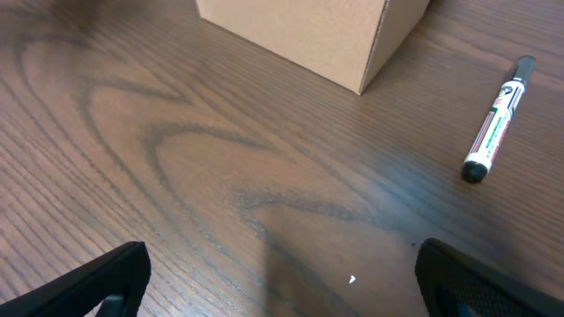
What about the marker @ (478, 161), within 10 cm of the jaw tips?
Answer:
No
